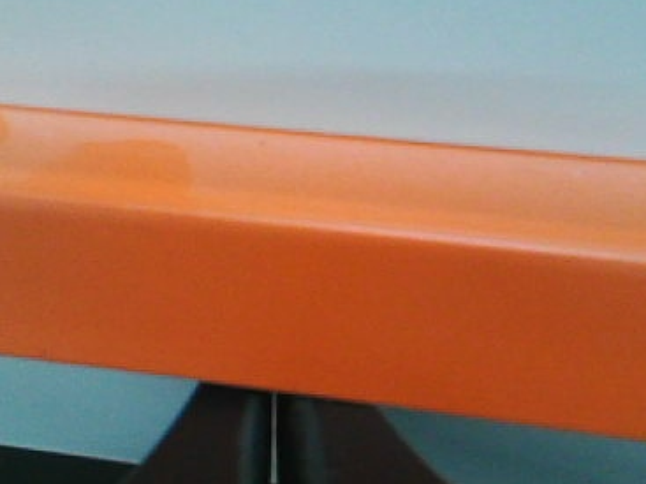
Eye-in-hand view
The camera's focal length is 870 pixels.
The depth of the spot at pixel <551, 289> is 8.6 cm.
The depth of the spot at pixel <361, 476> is 8.0 cm.
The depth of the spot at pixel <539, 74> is 9.7 cm.
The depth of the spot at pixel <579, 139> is 10.2 cm.
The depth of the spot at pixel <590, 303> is 8.6 cm.
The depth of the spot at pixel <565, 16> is 9.3 cm.
